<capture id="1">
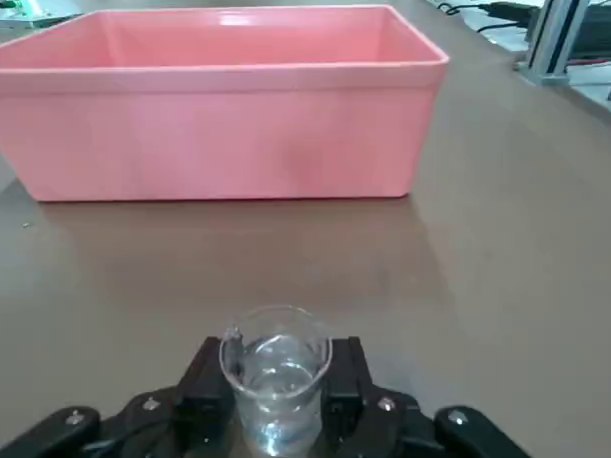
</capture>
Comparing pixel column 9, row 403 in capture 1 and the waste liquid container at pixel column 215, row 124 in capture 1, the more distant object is the waste liquid container at pixel column 215, row 124 in capture 1.
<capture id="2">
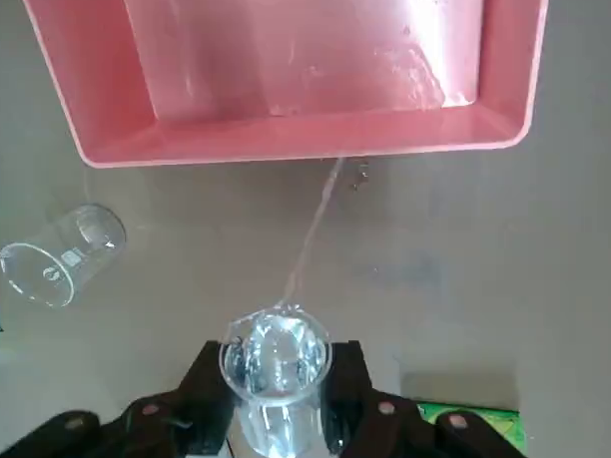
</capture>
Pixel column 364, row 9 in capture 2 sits thirty-one centimetres from the camera.
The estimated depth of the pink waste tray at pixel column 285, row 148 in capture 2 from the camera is twenty-eight centimetres.
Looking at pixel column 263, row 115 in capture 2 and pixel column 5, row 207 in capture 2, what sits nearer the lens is pixel column 263, row 115 in capture 2.
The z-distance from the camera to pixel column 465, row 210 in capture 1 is twenty-nine centimetres.
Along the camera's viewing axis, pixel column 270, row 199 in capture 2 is forty centimetres out.
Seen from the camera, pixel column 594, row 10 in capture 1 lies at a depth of sixty-five centimetres.
